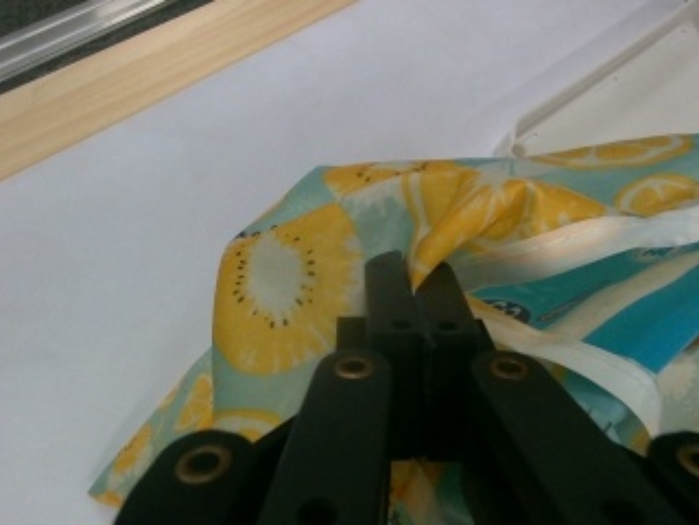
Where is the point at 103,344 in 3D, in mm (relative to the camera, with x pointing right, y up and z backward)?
(-155, -52, -300)

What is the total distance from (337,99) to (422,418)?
33.5 cm

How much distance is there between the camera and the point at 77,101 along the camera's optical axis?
345 millimetres

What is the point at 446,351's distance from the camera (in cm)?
8.0

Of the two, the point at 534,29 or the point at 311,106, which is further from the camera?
the point at 534,29

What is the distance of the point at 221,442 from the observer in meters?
0.062

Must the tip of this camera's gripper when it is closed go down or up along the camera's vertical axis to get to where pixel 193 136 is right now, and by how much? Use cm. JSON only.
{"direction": "up", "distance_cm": 9.9}

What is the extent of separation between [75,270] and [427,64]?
12.35 inches

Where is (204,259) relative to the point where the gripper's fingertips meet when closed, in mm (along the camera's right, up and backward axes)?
(-111, 10, -212)

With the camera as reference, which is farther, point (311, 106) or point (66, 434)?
point (311, 106)

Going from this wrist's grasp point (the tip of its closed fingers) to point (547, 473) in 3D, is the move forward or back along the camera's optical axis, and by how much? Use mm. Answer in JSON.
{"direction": "back", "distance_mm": 61}

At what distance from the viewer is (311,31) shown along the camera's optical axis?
390 millimetres

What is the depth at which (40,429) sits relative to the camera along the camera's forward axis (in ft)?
0.927

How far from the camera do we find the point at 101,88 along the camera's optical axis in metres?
0.352

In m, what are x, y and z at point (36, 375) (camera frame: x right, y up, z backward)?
(-0.191, -0.068, -0.290)

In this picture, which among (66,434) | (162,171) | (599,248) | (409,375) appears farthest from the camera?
(162,171)

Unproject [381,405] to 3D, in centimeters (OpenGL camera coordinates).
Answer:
(0.4, -1.9, -6.4)

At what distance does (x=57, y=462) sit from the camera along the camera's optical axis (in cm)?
27.9

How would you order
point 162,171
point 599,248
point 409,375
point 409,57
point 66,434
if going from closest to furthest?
point 409,375, point 599,248, point 66,434, point 162,171, point 409,57

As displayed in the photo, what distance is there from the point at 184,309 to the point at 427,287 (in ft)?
0.816

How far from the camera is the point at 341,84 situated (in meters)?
0.382

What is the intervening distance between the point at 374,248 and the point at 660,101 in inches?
17.56

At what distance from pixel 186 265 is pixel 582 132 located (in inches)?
13.62

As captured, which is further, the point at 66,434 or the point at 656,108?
the point at 656,108

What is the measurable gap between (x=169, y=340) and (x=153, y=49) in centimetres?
22.8

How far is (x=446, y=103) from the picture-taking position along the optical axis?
0.395 meters

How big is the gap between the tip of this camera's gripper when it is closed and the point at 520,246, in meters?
0.036
